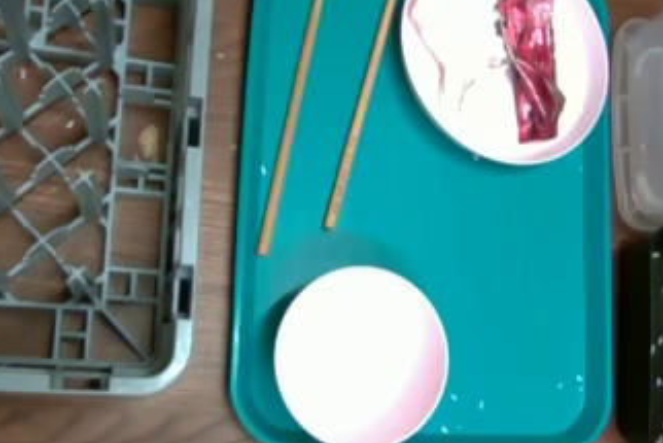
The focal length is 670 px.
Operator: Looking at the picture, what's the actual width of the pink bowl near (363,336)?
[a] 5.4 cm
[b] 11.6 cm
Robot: b
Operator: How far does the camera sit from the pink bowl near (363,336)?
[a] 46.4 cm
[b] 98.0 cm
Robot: a
